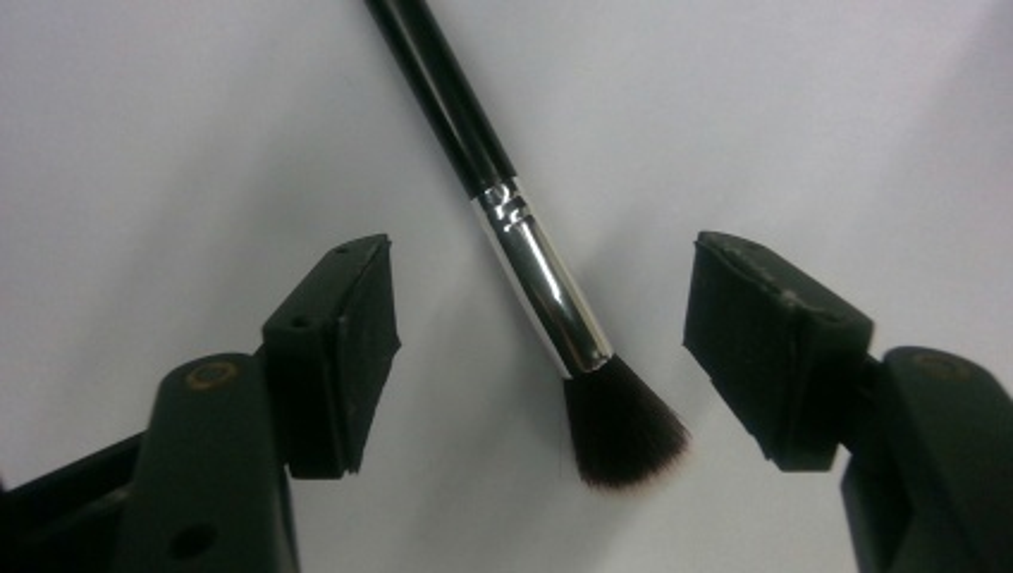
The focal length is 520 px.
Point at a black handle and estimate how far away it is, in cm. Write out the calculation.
Position in the image: (409, 29)
Edge pixels: (420, 99), (462, 76)
Apparent size = √((462 - 420)² + (99 - 76)²) = 48 px
Real size ≈ 1.0 cm
Depth = focal length · real size / apparent size = 520 · 1.0 / 48 = 10.8 cm
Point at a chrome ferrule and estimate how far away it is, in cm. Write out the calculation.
Position in the image: (560, 316)
Edge pixels: (491, 190), (591, 370)
Apparent size = √((591 - 491)² + (370 - 190)²) = 206 px
Real size ≈ 4.6 cm
Depth = focal length · real size / apparent size = 520 · 4.6 / 206 = 11.6 cm
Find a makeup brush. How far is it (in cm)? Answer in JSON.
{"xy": [627, 433], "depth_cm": 11.6}
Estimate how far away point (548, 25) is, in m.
0.119
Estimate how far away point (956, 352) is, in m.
0.133
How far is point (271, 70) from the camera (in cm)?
11.7
